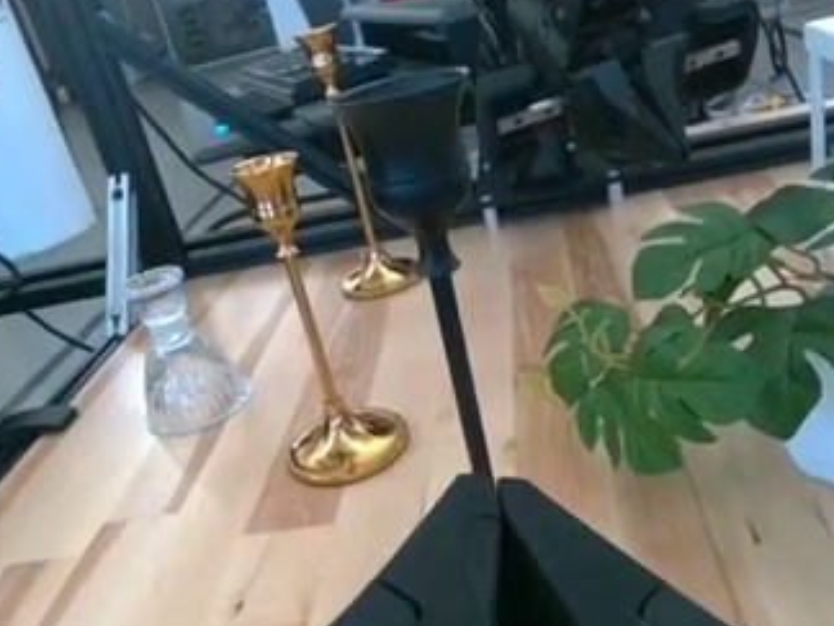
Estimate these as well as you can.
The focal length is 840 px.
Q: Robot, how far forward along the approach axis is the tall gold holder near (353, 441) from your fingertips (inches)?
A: Something like 11.8 inches.
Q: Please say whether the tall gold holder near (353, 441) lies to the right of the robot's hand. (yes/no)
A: no
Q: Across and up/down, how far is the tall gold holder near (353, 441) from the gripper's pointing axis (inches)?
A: Move 1.8 inches left and 5.3 inches down.
